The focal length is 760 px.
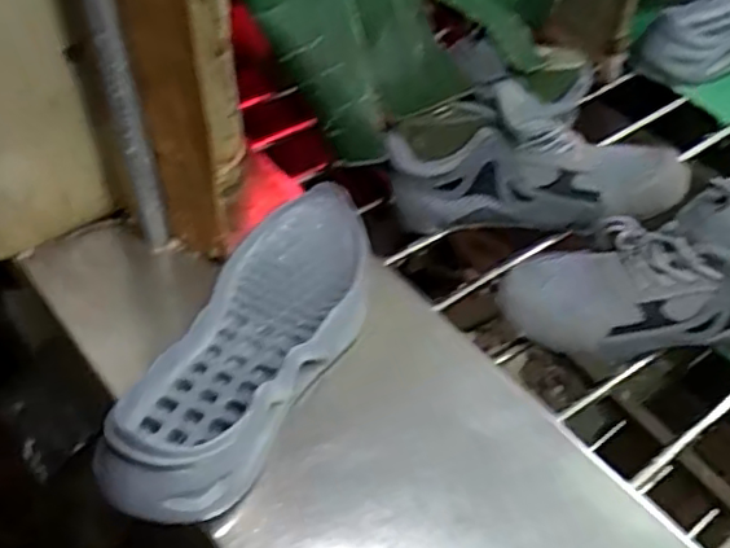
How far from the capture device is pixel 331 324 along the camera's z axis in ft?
1.819

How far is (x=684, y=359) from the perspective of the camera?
918 mm

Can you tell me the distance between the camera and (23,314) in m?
0.781

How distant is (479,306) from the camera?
0.904 metres

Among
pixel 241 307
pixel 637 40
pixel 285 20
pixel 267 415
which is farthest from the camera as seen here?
pixel 637 40

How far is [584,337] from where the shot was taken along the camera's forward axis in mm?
592

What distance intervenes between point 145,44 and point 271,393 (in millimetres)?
245

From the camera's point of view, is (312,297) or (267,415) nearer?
(267,415)

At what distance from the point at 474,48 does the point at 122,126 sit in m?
0.329

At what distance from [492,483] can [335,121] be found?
338mm

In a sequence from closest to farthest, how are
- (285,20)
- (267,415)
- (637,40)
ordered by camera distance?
1. (267,415)
2. (285,20)
3. (637,40)

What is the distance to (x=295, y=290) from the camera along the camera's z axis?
59.1 cm

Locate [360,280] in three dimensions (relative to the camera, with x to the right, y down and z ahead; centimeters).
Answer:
(-0.4, 0.5, 59.3)

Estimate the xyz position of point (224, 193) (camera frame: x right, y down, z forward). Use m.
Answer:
(-0.123, -0.070, 0.671)

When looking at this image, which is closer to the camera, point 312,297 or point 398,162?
point 312,297

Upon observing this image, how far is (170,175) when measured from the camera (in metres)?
0.580

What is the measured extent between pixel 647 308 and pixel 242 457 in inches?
12.60

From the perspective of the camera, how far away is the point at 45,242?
2.057ft

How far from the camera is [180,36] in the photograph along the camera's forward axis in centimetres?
50.1

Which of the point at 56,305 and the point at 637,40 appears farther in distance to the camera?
the point at 637,40

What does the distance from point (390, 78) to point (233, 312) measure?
0.854 ft

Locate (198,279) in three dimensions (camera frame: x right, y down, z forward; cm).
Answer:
(-13.5, 0.4, 62.1)

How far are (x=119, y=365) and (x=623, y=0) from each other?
0.597m
